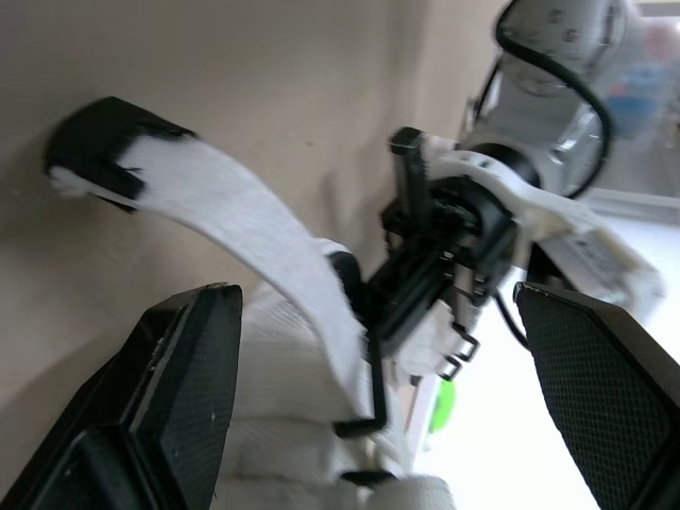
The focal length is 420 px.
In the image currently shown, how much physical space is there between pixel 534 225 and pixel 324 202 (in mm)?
90

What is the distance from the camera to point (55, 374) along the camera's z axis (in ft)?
0.278

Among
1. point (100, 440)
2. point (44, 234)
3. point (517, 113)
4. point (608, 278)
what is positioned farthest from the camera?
point (517, 113)

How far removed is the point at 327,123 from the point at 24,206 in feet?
0.396

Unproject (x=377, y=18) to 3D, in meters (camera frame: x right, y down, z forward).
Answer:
(0.016, -0.112, 0.192)

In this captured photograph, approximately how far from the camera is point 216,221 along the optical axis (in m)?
0.082

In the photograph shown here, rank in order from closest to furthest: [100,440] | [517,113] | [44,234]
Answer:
[100,440] → [44,234] → [517,113]

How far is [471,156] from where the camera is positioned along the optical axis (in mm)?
186

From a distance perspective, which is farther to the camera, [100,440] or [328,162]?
[328,162]

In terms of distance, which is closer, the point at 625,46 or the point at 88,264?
the point at 88,264

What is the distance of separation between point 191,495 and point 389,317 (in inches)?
4.47

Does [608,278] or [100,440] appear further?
[608,278]

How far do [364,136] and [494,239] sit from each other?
0.280ft

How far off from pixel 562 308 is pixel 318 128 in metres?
0.116

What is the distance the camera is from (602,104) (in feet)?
0.599

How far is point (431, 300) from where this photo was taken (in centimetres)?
18.4

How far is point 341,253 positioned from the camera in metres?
0.174

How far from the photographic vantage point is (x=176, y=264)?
0.107 m

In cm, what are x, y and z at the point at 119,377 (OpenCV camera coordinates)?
(-3.3, 1.7, 6.1)

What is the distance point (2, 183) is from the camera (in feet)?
0.223

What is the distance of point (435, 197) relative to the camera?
180mm

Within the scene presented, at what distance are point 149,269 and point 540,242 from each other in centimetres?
14.8

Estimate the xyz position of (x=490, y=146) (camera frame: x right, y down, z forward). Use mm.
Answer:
(75, -57, 211)
